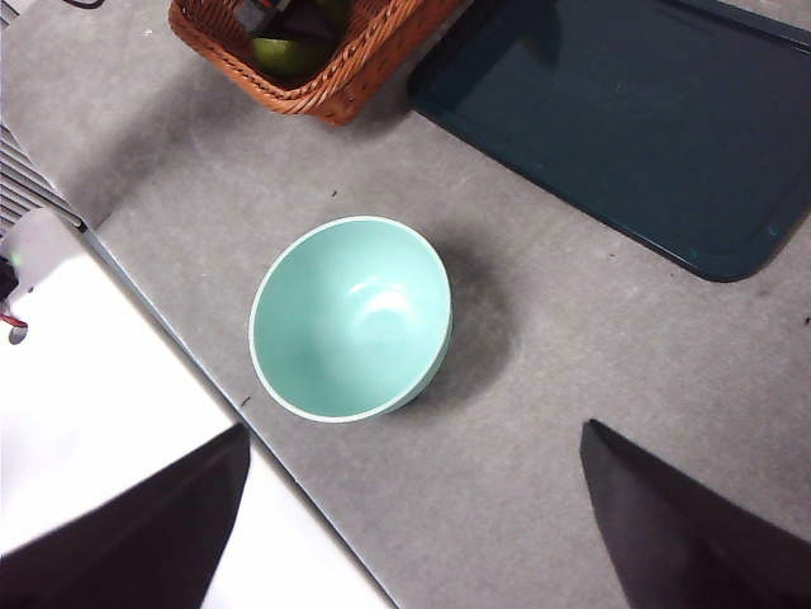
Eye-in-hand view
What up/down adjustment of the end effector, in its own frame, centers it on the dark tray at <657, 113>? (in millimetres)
up: 53
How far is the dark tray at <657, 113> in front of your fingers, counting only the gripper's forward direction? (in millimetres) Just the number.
270
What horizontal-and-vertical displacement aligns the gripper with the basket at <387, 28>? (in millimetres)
left: 18, up: 103
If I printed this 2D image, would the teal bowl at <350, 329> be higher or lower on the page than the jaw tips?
higher
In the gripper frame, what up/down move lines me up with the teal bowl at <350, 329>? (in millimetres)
down: 77
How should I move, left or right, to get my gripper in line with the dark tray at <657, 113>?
right
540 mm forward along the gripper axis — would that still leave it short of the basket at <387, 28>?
no
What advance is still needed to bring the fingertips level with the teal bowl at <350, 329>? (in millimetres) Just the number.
234
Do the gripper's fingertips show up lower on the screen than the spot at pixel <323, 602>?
no
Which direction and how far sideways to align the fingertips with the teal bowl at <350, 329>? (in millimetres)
left: 43
